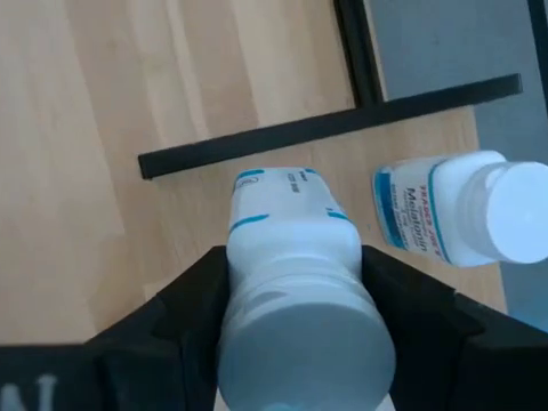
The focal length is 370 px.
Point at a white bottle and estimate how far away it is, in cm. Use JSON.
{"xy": [474, 209], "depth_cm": 14.3}
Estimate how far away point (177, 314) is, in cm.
6.7
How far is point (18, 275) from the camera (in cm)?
31.5
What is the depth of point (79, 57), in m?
0.316
